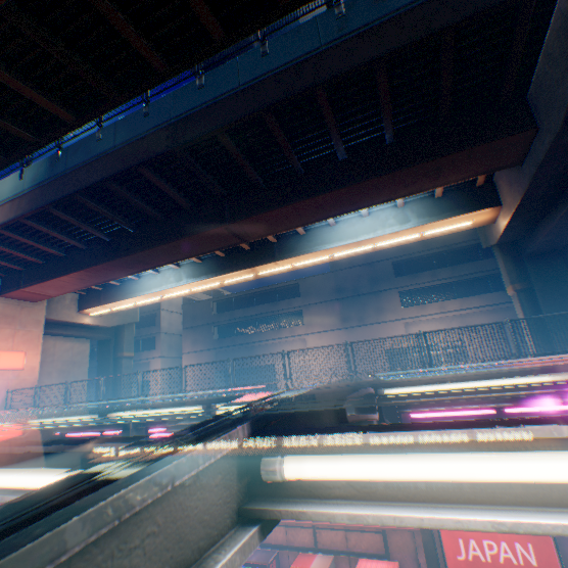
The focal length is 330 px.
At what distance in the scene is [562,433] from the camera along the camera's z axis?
94 cm

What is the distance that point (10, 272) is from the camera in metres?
19.4

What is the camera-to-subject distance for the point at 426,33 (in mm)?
8563

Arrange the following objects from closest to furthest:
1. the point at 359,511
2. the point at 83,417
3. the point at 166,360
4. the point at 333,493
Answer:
the point at 359,511 → the point at 333,493 → the point at 83,417 → the point at 166,360

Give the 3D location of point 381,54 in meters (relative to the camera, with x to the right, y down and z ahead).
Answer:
(2.63, -6.25, 8.93)

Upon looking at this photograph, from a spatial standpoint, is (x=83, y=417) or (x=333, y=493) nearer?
(x=333, y=493)

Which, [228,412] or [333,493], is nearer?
[333,493]

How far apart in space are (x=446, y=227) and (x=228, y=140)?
38.6 ft

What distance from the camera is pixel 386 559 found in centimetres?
968

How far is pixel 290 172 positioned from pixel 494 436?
13.3m

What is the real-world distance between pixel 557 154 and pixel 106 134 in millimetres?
15941

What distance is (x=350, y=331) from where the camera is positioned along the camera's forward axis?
32.3 meters

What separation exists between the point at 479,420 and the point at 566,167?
13.8 m

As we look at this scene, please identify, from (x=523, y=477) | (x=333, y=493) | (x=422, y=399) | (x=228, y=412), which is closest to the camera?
(x=523, y=477)

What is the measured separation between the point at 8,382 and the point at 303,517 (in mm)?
24710

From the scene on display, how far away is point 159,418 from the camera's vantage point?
580 centimetres

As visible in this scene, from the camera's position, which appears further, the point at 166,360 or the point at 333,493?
the point at 166,360

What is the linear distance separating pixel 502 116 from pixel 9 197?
20270 millimetres

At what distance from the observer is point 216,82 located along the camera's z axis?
11158 mm

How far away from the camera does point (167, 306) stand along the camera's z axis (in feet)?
140

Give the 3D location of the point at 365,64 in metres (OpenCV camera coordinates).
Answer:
(2.23, -6.10, 9.10)

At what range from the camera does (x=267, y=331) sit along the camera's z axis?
35605mm

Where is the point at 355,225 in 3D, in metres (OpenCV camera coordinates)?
(3.74, -3.16, 17.54)
